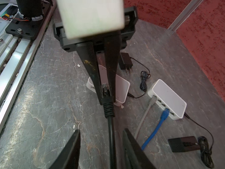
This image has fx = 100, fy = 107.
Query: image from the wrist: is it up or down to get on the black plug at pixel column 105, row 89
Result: Up
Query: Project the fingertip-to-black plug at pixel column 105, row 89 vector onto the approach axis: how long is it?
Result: 5 centimetres
